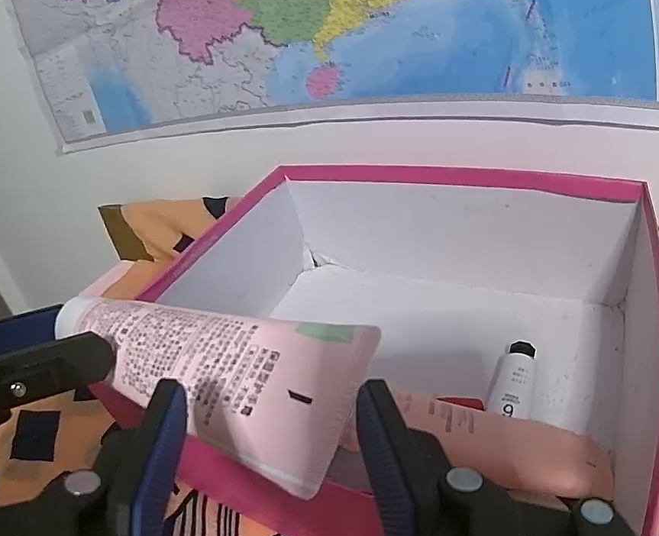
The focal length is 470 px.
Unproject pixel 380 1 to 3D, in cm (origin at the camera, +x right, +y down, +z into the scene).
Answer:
(4.5, -20.4, 31.9)

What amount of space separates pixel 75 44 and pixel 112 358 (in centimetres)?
54.0

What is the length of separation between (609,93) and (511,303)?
0.574 feet

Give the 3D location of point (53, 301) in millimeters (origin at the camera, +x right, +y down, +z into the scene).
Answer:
(-722, 87, 1085)

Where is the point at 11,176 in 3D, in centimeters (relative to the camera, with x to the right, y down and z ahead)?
(-67.2, -20.1, 82.2)

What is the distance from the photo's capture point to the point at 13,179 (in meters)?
0.83

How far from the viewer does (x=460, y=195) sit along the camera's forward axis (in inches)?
12.84

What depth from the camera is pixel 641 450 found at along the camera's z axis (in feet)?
0.51

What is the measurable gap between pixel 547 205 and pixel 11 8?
0.76 metres

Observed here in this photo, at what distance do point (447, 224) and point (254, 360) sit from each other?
0.25m

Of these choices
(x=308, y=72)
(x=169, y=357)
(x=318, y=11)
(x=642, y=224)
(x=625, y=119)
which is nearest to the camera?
(x=169, y=357)

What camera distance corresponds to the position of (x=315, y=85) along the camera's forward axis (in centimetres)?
39.2

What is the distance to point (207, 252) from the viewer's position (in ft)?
1.08

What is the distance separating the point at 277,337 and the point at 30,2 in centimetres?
67.1

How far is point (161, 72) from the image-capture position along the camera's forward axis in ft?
1.53

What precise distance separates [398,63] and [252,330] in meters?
0.28

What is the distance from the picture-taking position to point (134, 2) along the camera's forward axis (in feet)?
1.39

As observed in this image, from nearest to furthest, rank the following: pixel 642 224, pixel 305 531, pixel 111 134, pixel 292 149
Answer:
pixel 305 531 → pixel 642 224 → pixel 292 149 → pixel 111 134

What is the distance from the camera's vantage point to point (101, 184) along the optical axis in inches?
25.77

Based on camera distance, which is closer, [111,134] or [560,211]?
[560,211]

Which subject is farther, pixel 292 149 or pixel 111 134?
pixel 111 134

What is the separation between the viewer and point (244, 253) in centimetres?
36.4
